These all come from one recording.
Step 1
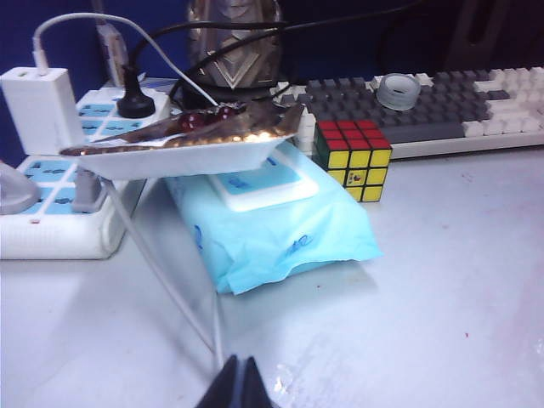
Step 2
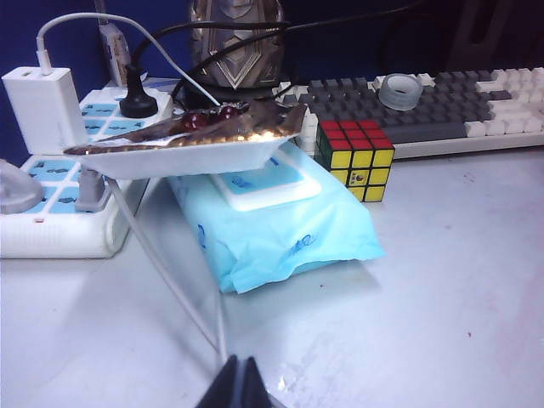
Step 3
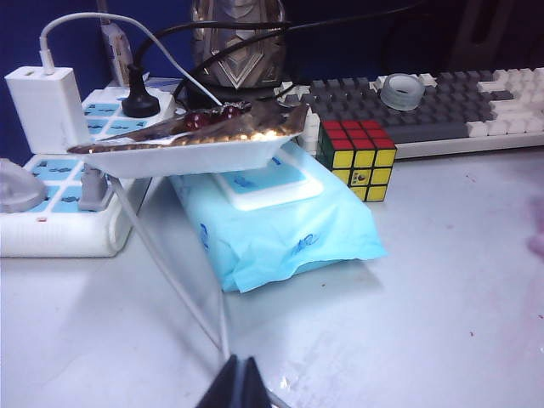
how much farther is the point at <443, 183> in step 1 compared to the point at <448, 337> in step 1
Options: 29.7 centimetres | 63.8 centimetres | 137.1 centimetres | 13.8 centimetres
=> 13.8 centimetres
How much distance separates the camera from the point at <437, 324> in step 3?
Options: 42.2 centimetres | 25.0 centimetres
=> 25.0 centimetres
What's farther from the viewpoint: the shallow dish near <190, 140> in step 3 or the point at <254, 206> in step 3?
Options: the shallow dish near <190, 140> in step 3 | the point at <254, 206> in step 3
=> the point at <254, 206> in step 3
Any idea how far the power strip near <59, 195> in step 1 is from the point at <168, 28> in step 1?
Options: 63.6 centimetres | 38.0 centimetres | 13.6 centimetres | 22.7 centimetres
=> 22.7 centimetres
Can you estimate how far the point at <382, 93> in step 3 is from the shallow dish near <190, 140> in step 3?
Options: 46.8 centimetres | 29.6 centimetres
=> 29.6 centimetres
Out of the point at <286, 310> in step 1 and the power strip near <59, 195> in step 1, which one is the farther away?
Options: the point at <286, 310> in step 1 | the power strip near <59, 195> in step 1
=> the power strip near <59, 195> in step 1
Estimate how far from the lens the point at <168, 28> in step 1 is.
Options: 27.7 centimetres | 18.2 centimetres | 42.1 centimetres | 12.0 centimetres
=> 42.1 centimetres
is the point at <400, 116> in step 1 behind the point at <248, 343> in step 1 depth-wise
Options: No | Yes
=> Yes
